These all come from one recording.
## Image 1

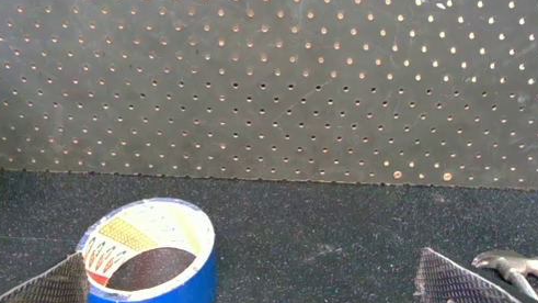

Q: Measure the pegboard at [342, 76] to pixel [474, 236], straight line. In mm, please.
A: A straight line from the pegboard at [342, 76] to pixel [474, 236] would be 182 mm long.
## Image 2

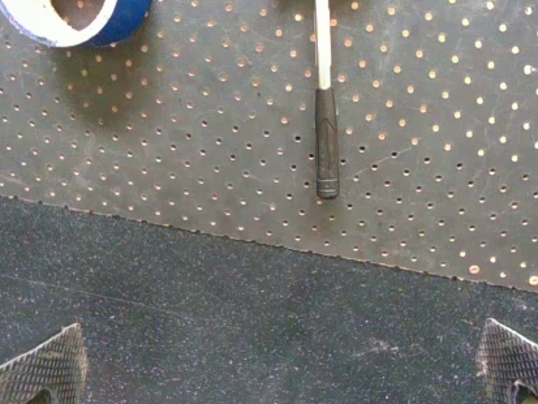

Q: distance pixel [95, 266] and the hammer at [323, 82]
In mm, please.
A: The distance of pixel [95, 266] from the hammer at [323, 82] is about 225 mm.
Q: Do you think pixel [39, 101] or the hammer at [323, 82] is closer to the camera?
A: For pixel [39, 101] versus the hammer at [323, 82], closer to the camera is the hammer at [323, 82].
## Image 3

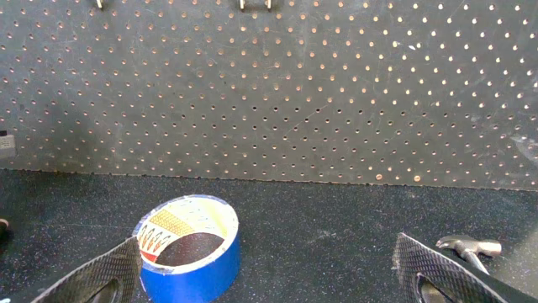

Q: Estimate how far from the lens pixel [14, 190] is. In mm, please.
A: Looking through the camera, pixel [14, 190] is about 359 mm away.
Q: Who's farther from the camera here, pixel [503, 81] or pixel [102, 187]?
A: For pixel [503, 81] versus pixel [102, 187], the deeper object is pixel [102, 187].
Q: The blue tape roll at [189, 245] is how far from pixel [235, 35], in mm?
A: The 3D distance between pixel [235, 35] and the blue tape roll at [189, 245] comes to 228 mm.
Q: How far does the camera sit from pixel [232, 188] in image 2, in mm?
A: Pixel [232, 188] in image 2 lies at roughly 368 mm from the camera.
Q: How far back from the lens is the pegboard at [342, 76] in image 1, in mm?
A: The depth of the pegboard at [342, 76] in image 1 is 326 mm.
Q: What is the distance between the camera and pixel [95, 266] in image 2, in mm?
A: Relative to the camera, pixel [95, 266] in image 2 sits at a depth of 341 mm.
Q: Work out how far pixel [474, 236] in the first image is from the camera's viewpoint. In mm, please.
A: The distance between the lens and pixel [474, 236] in the first image is 322 mm.
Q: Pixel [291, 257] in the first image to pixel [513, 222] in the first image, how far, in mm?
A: Measured point to point, pixel [291, 257] in the first image and pixel [513, 222] in the first image are 212 mm apart.
